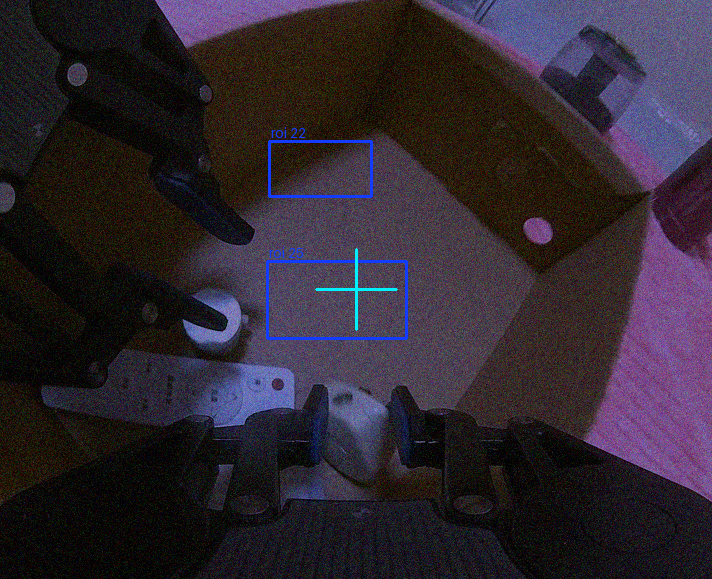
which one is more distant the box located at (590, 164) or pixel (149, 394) The box located at (590, 164)
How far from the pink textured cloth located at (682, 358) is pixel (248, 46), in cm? 49.3cm
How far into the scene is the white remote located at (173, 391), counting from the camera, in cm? 17.8cm
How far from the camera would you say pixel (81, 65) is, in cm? 7.2cm
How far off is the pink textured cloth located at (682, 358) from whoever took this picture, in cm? 31.1cm
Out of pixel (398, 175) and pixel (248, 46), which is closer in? Pixel (248, 46)
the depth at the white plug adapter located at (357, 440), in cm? 13.7cm
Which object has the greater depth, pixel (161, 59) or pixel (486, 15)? Pixel (486, 15)
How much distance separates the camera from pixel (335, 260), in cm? 24.9cm
